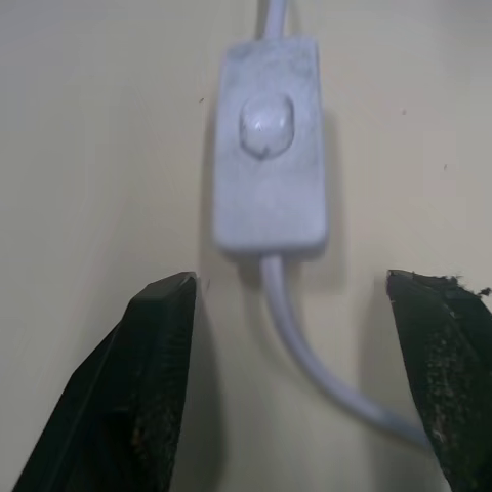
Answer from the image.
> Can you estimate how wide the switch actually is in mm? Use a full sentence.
In reality, the switch is 13 millimeters wide.
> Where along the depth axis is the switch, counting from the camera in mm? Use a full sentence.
Looking through the camera, the switch is about 92 millimeters away.
